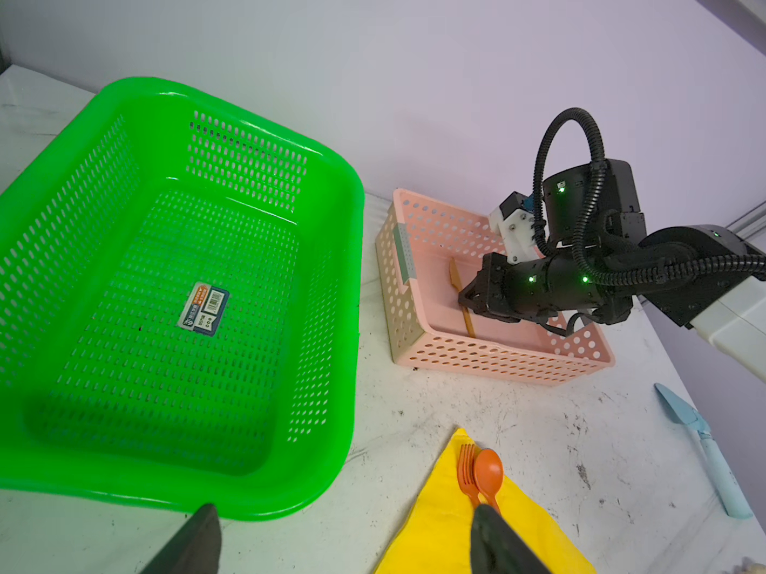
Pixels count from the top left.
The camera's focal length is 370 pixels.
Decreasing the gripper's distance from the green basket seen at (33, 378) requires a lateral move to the left.
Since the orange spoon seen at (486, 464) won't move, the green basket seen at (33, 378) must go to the right in the image to meet it.
